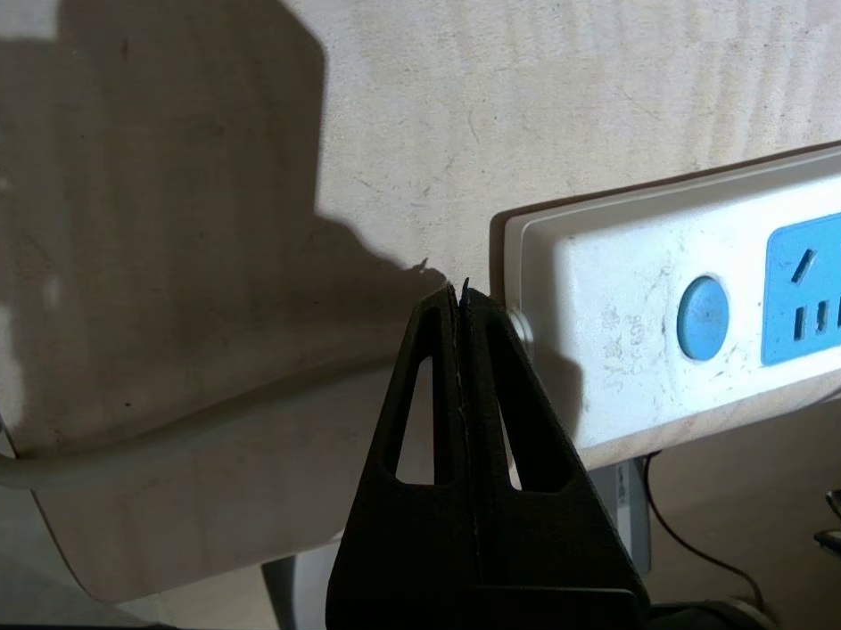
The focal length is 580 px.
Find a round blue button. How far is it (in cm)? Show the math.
Position in the image: (704, 306)
Edge pixels: (702, 276), (702, 360)
Apparent size = 360 - 276 = 84 px
Physical size ~ 2.3 cm
Depth = focal length * physical size / apparent size = 580 * 2.3 / 84 = 15.9 cm
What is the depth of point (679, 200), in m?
0.150
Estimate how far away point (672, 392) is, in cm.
15.9
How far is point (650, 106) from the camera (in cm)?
15.9
